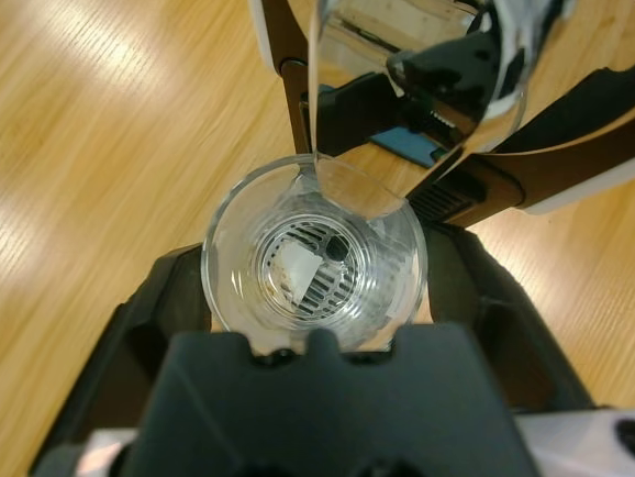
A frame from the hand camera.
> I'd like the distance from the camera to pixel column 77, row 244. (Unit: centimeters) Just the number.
21.5
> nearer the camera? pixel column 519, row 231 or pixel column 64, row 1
pixel column 519, row 231
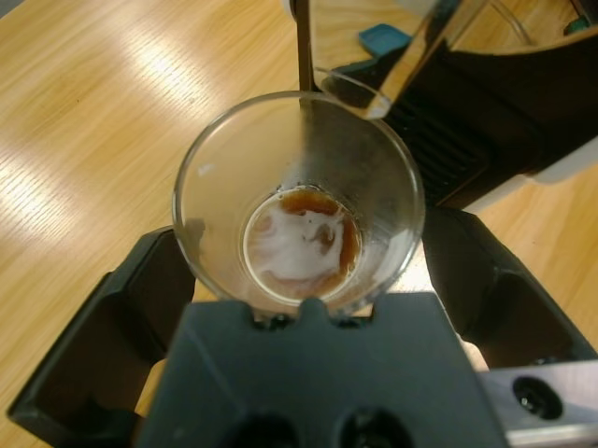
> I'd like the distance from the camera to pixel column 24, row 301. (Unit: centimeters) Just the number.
17.3
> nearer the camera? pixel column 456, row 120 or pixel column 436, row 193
pixel column 456, row 120
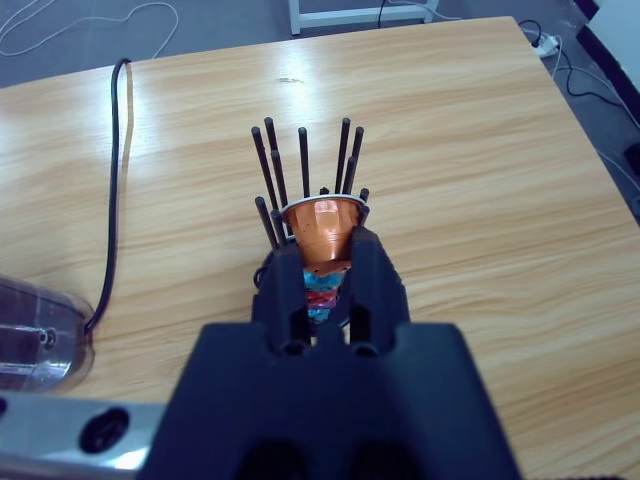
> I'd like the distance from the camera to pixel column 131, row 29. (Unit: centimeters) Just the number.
145.9
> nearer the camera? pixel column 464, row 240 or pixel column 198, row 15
pixel column 464, row 240
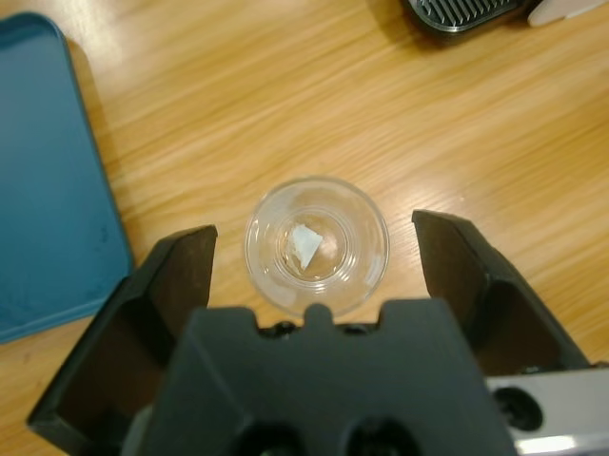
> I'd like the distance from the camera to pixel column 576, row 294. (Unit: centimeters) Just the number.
22.7
